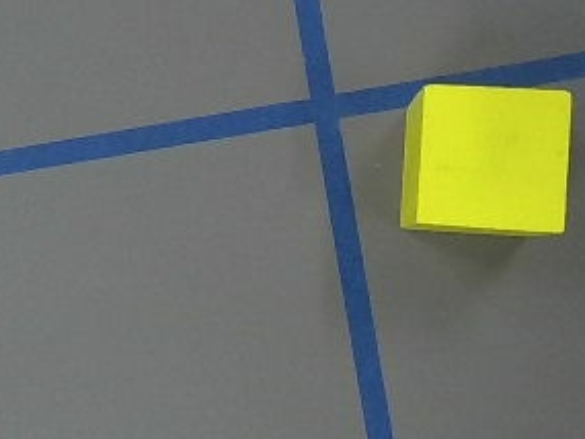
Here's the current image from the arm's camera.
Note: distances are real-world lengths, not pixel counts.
est. distance the spot at [72, 158] to the spot at [579, 7] = 8.3 inches
straight-line distance the spot at [136, 337] to the spot at [374, 437] = 4.0 inches
the spot at [136, 337] z-depth = 14.9 inches
camera-to-spot at [148, 132] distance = 15.0 inches
the spot at [72, 158] depth estimate = 14.9 inches
the spot at [516, 372] distance from lens = 15.0 inches
depth reading for the spot at [526, 37] = 15.1 inches
